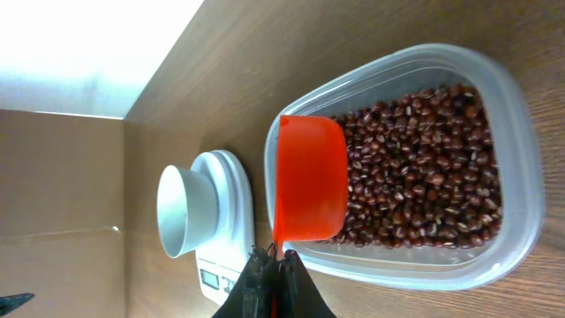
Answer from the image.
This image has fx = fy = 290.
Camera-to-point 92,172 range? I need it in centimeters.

Approximately 103 centimetres

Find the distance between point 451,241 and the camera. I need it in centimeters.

Approximately 15 centimetres

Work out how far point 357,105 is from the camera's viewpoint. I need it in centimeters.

Approximately 19 centimetres

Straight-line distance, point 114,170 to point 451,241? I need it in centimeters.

Approximately 116 centimetres

